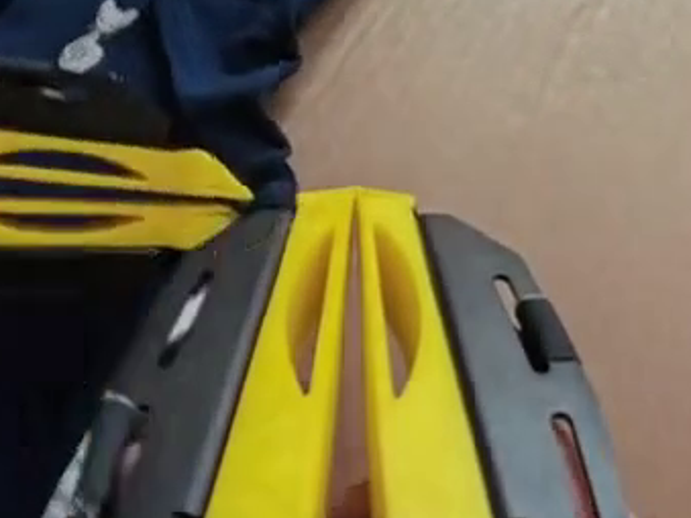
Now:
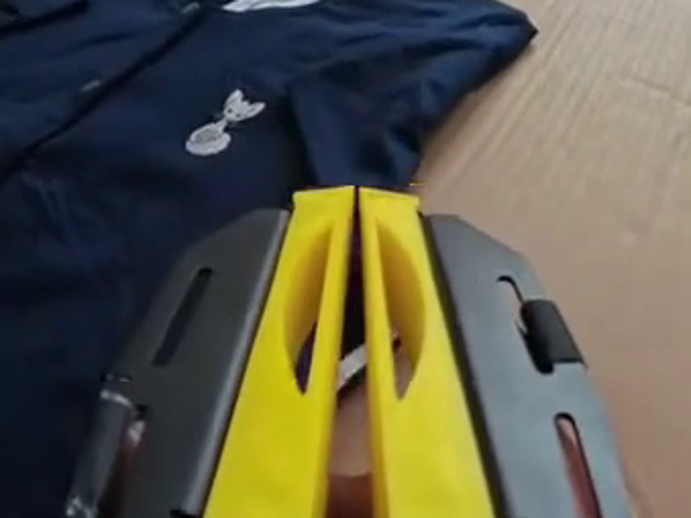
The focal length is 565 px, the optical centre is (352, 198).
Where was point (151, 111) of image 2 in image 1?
[27, 31]
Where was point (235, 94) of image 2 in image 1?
[108, 3]
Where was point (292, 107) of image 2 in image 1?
[155, 8]
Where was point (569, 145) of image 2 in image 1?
[456, 26]
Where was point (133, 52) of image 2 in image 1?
out of view
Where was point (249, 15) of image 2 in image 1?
out of view
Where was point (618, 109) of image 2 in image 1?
out of view
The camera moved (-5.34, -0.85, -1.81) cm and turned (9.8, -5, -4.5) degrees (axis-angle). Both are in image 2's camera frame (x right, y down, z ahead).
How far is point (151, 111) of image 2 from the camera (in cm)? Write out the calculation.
Match in image 1: (27, 31)
Lens distortion: too large to triangulate
Depth ≈ 51.7 cm
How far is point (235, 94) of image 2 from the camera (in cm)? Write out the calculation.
Match in image 1: (108, 3)
Lens distortion: too large to triangulate
Depth ≈ 51.8 cm
